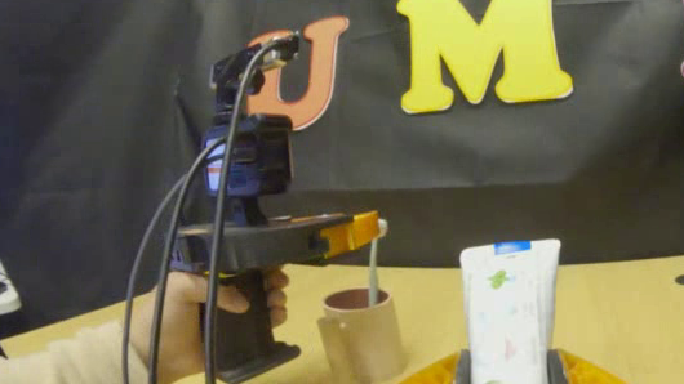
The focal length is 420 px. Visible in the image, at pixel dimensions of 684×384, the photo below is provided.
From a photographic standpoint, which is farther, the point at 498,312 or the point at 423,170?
the point at 423,170

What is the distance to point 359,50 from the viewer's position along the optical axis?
951 mm

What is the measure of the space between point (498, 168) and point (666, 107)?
34.6cm

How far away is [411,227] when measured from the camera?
86.7 centimetres

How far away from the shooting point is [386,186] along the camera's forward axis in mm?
901

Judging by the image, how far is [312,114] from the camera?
40.55 inches

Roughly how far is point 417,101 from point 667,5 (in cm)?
55.9

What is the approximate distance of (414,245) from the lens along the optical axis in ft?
2.837

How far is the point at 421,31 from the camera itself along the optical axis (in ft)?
2.787

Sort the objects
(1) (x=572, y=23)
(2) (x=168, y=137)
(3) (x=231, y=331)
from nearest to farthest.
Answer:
(3) (x=231, y=331)
(1) (x=572, y=23)
(2) (x=168, y=137)

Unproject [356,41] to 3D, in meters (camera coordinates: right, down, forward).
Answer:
(0.013, -0.406, 0.957)

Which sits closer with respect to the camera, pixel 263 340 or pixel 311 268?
pixel 263 340

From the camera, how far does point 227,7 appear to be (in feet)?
4.175

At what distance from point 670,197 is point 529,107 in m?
0.333

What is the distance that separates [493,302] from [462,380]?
0.124 ft

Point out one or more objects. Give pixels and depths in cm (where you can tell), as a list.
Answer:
- toothpaste [510, 376]: 11.3 cm
- toothbrush [372, 269]
- cup [362, 334]: 40.1 cm

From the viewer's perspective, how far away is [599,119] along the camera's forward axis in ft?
2.034

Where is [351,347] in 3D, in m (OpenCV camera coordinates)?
(-0.003, 0.178, 0.403)
